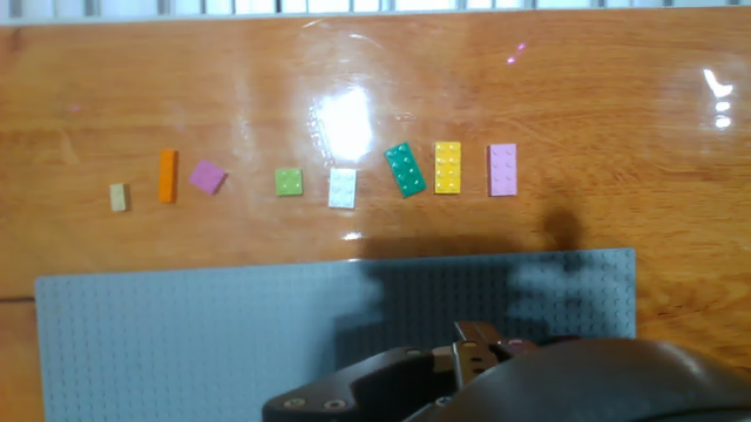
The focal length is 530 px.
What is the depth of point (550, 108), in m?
0.343
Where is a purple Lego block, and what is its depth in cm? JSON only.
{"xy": [501, 151], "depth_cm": 33.3}
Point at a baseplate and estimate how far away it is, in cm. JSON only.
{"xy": [176, 346], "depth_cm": 33.9}
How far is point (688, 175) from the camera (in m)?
0.350
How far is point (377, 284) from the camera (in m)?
0.343
